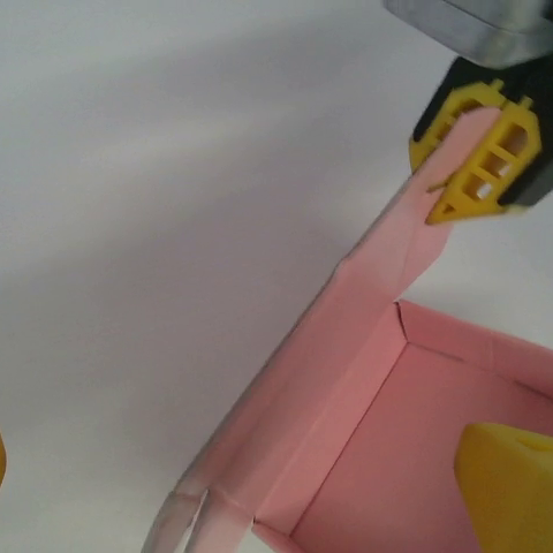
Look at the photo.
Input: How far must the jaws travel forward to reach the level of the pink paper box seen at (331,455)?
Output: 12.1 cm
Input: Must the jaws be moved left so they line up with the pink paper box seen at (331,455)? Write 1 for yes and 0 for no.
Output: 0
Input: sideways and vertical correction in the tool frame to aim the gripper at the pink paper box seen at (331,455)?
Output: right 5.5 cm / down 13.6 cm
